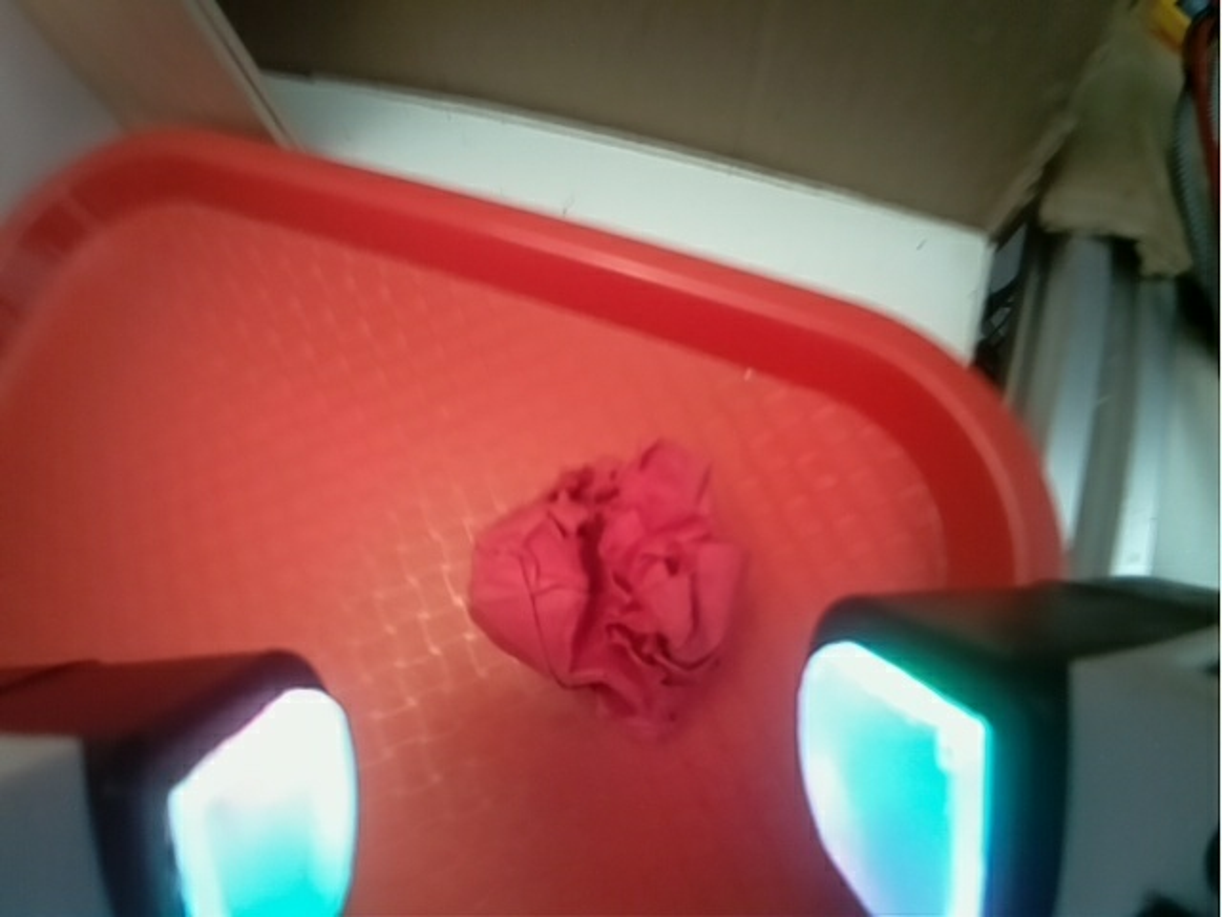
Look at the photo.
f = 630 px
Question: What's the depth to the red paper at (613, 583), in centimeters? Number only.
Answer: 10.6

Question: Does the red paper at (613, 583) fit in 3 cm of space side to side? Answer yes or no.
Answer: no

